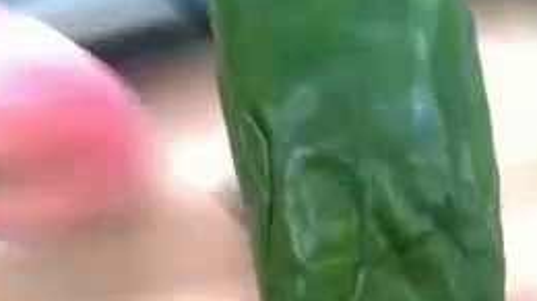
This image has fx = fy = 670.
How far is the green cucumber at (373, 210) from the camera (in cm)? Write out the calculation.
True span ≈ 3.1 cm
Opposite edges: (250, 227), (497, 194)
Span in pixels = √((497 - 250)² + (227 - 194)²) = 249 px
Distance from the camera = focal length · true span / span in pixels = 670 · 3.1 / 249 = 8.3 cm
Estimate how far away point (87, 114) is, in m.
0.223
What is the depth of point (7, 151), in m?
0.216
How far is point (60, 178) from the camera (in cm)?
22.9
